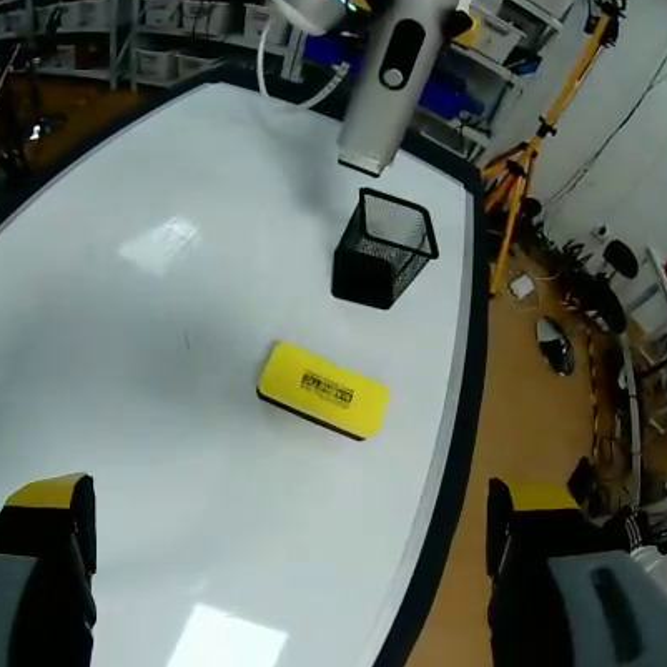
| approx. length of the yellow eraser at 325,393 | 0.111 metres |
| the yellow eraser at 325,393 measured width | 0.051 metres |
